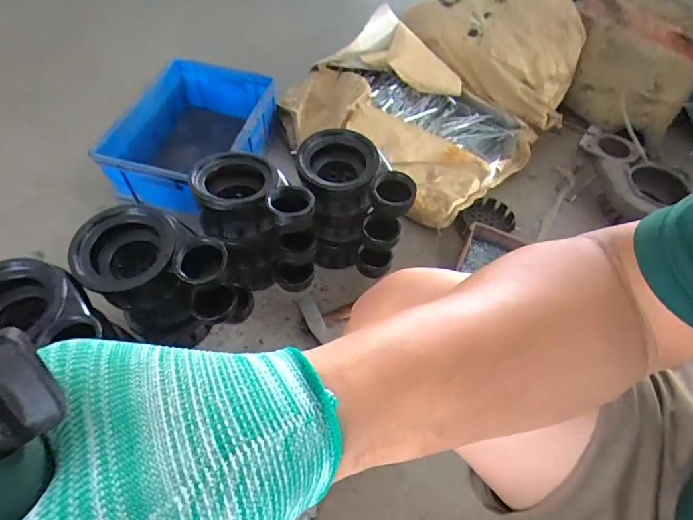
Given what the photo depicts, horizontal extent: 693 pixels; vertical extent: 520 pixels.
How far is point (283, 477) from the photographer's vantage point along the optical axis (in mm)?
125

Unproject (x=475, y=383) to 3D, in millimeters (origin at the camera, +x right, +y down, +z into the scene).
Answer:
(60, 58, 193)

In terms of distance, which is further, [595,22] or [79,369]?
[595,22]

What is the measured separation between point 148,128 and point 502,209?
959mm

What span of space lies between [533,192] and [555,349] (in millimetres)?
960

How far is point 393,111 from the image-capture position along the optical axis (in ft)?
3.813

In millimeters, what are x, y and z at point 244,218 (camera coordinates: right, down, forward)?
(-173, -70, 706)

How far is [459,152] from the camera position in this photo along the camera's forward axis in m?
1.022

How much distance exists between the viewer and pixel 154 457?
11.1 cm

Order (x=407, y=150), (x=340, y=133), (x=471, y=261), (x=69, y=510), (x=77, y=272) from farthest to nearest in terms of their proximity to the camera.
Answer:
1. (x=407, y=150)
2. (x=471, y=261)
3. (x=340, y=133)
4. (x=77, y=272)
5. (x=69, y=510)

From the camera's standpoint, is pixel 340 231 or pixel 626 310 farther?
pixel 340 231

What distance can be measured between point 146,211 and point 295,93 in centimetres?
69.2

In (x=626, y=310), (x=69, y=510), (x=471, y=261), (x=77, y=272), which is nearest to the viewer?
(x=69, y=510)

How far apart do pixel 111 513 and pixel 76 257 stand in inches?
22.83

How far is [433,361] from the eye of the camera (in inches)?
7.09

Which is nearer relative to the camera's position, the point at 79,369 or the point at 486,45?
the point at 79,369

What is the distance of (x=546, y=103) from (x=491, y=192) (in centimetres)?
32.5

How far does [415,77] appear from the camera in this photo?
113.5cm

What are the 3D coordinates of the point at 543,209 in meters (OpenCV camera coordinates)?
(0.492, -0.125, 1.040)

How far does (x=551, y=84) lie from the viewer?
1106mm

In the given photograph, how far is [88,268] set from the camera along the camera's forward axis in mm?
581

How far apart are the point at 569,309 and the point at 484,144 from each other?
3.362ft

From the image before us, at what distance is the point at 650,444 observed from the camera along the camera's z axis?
1.005ft
